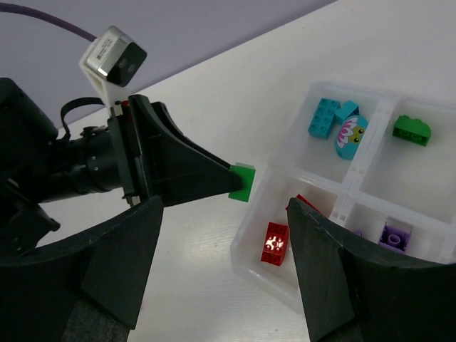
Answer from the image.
[request] Swiping the purple brick at pixel (395, 239) away from the gripper: right or left, from the camera's view? Answer in JSON.
[reply] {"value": "right"}
[request] Going from the bottom of the image toward the top, which do you get to later: the purple brick at pixel (395, 239) or the green lego at pixel (412, 130)? Answer in JSON.
[reply] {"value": "the green lego"}
[request] If only the right half of the picture were kept, would the part of the white tray at pixel (397, 181) be cropped out? Answer in JSON.
[reply] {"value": "no"}
[request] If the purple brick at pixel (395, 239) gets towed away from the middle of the image, which side goes first, left or right? Answer in JSON.
[reply] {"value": "right"}
